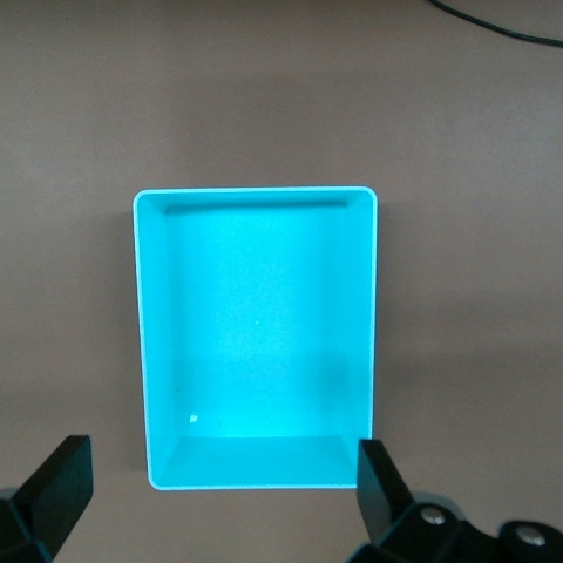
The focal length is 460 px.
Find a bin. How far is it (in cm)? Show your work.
Position in the image: (256, 195)
Edges: (255, 189), (259, 488)
Size in pixels = sqrt((259 - 255)^2 + (488 - 189)^2) = 299 px
Actual size ≈ 31.3 cm
Distance = focal length * actual size / size in pixels = 460 * 31.3 / 299 = 48.2 cm
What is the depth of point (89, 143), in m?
0.53
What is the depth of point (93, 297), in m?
0.55
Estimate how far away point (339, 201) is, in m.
0.50
